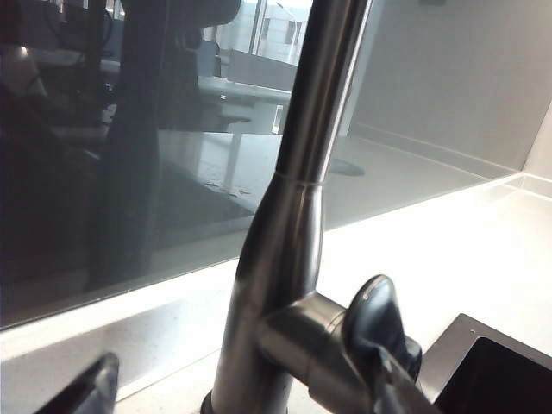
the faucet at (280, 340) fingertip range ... 8.3 centimetres.
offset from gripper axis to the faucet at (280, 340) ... Right 0.7 centimetres, then down 5.7 centimetres.
